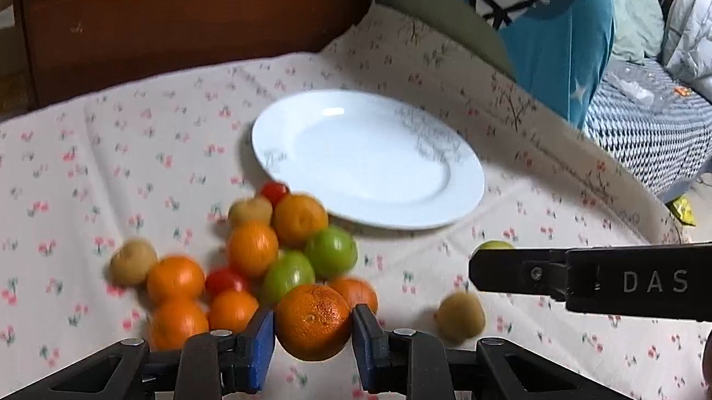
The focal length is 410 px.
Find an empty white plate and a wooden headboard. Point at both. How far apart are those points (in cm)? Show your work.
Empty white plate: pixel (453, 195), depth ≈ 31.6 cm
Wooden headboard: pixel (189, 3), depth ≈ 40.5 cm
Offset in the image plane ≈ 34.2 cm
Depth offset = 40.5 - 31.6 = 8.9 cm
Total distance = √(offset in the image plane² + depth offset²) = √(34.2² + 8.9²) = 35.3 cm
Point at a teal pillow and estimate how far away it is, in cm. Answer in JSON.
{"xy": [524, 3], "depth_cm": 32.0}
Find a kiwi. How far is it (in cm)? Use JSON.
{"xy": [460, 316], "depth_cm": 21.3}
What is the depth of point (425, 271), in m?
0.260
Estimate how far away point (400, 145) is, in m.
0.374
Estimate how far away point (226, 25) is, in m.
0.446
